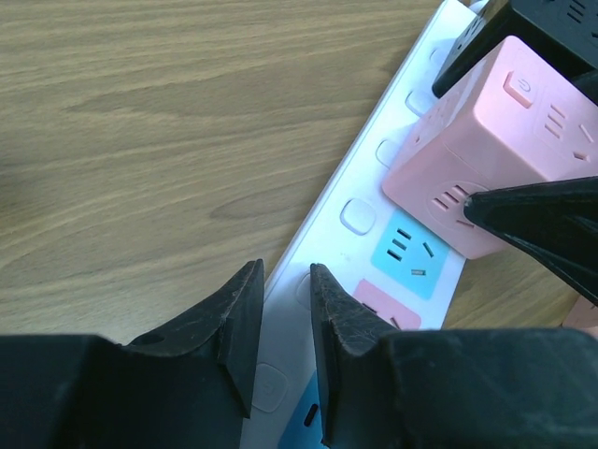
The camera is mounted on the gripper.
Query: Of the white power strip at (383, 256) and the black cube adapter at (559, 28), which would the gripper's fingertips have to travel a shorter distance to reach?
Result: white power strip
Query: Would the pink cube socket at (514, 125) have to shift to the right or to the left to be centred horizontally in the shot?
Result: left
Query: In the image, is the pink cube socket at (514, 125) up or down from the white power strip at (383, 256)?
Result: up
